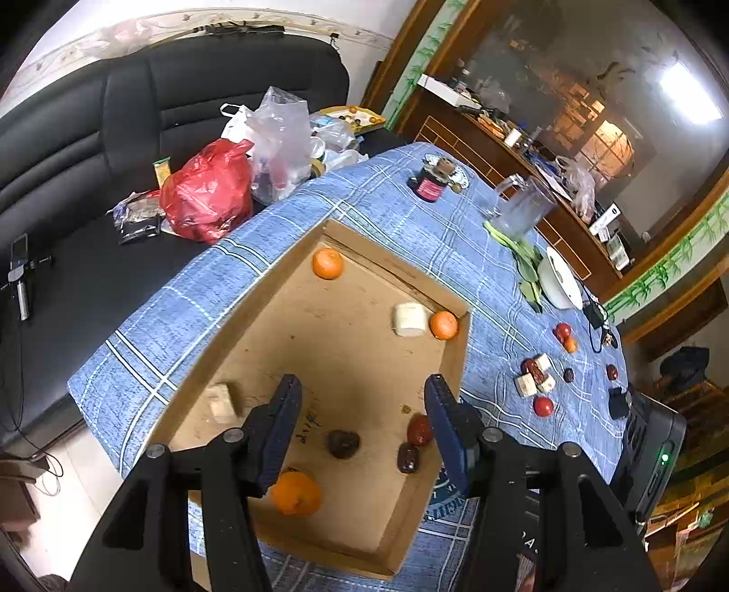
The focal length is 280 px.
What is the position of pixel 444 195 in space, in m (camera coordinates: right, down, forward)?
(0.167, -0.232, 0.532)

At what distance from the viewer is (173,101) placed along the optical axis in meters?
0.536

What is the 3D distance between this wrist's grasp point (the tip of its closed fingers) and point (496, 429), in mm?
70

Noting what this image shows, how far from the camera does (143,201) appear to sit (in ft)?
1.920

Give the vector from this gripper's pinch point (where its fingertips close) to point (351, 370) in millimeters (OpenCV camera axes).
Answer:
(-11, 25, 128)

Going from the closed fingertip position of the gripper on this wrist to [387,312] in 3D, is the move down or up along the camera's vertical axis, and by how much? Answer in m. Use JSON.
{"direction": "up", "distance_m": 0.029}

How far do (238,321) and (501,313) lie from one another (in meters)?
0.373

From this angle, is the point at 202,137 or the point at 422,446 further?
the point at 202,137

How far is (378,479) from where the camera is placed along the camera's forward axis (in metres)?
0.212

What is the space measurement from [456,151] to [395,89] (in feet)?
1.895

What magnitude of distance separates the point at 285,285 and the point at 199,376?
0.131m

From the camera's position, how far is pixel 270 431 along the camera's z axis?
0.251 ft

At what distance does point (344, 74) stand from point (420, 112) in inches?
15.73

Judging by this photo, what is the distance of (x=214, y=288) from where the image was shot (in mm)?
237

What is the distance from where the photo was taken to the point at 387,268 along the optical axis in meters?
0.325

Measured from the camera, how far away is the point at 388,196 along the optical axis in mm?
438

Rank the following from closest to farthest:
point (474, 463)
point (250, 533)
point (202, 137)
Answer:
1. point (250, 533)
2. point (474, 463)
3. point (202, 137)

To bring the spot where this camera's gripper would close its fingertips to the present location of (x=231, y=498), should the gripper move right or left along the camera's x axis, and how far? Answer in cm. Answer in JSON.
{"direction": "left", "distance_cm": 3.1}

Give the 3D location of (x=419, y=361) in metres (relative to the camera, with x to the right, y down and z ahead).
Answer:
(0.061, 0.059, 0.298)

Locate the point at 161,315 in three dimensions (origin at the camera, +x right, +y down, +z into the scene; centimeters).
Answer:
(-17.9, 0.7, 20.1)

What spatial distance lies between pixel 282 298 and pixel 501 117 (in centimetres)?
130.9

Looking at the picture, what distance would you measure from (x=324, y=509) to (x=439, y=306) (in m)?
0.257

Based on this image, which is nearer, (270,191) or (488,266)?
(488,266)

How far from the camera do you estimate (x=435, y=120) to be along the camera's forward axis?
101.3 centimetres

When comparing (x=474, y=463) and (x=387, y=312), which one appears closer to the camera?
(x=474, y=463)

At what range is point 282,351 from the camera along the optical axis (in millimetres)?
240

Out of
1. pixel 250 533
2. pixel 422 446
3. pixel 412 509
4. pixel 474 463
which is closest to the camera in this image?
pixel 250 533
